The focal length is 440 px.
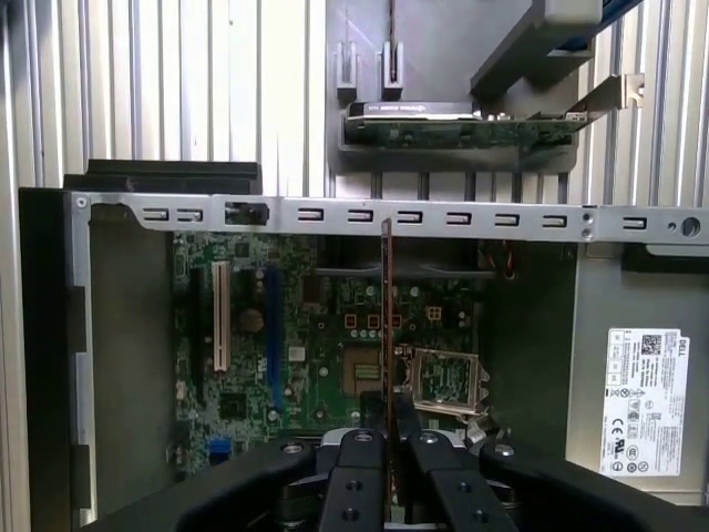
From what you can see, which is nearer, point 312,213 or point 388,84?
point 312,213

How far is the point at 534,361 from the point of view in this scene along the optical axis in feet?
0.864

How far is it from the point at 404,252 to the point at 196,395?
23.5cm

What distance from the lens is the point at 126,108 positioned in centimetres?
35.1

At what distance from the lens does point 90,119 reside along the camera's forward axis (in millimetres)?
351

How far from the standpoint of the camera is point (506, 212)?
0.196 meters

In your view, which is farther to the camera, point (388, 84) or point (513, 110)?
point (513, 110)

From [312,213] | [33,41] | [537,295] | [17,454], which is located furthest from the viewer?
[17,454]

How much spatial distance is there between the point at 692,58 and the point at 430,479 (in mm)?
436

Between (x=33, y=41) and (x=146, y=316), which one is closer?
(x=146, y=316)

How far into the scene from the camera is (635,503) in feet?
0.277

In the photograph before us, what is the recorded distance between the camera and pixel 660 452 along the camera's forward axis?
22.5 cm

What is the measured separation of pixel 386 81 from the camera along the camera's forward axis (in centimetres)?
33.1

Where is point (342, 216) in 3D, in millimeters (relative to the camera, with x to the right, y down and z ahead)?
(-5, -24, 195)

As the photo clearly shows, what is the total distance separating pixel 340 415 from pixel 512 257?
18.9cm

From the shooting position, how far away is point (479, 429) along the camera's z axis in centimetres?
37.7

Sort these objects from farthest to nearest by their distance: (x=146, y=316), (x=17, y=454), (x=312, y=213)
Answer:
1. (x=17, y=454)
2. (x=146, y=316)
3. (x=312, y=213)

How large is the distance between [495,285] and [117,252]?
266mm

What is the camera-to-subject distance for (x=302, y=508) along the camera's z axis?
0.105m

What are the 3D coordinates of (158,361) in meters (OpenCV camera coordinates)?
(-0.152, 0.070, 0.337)

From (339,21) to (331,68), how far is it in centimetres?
3.6

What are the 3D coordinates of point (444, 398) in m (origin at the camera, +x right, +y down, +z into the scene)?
(0.075, 0.107, 0.365)

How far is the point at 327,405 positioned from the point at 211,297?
13.0 centimetres
